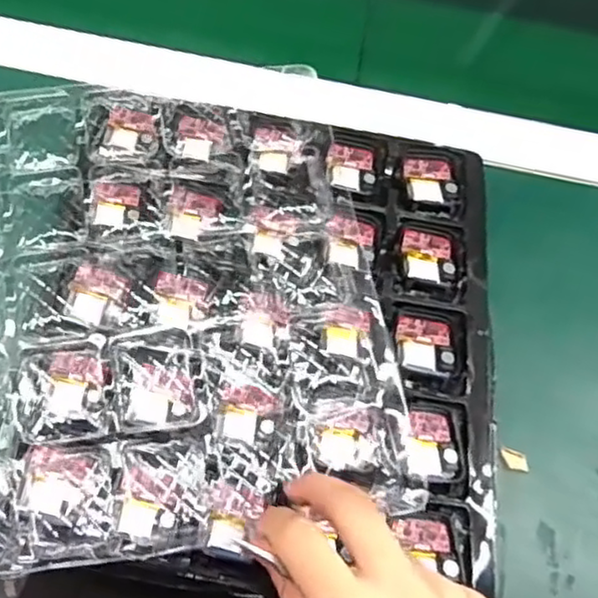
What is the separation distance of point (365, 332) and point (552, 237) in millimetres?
159

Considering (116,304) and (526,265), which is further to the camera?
(526,265)

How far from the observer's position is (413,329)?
0.410 metres

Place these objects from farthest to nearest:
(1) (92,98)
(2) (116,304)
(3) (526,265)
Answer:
1. (3) (526,265)
2. (1) (92,98)
3. (2) (116,304)

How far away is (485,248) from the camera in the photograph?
44.5 centimetres

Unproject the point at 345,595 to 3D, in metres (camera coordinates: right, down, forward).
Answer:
(0.015, 0.116, 0.271)

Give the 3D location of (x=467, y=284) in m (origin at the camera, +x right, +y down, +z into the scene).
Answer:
(0.095, -0.009, 0.429)

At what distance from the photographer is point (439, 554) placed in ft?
1.212

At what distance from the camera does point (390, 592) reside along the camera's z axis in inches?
10.77

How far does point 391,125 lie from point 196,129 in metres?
0.190

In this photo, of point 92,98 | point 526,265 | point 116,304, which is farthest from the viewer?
point 526,265

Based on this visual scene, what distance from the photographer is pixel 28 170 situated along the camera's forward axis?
377 millimetres

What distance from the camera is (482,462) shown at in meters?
0.388

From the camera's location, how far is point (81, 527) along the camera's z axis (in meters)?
0.316

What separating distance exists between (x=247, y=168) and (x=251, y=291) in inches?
3.27

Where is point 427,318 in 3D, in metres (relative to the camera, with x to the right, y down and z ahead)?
(0.070, 0.011, 0.416)

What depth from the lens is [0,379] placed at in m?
0.329

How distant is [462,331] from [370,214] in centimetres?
8.8

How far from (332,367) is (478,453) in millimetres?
90

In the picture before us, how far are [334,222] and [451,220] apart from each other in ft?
0.250

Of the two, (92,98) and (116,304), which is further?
(92,98)

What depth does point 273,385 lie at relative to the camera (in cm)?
36.7
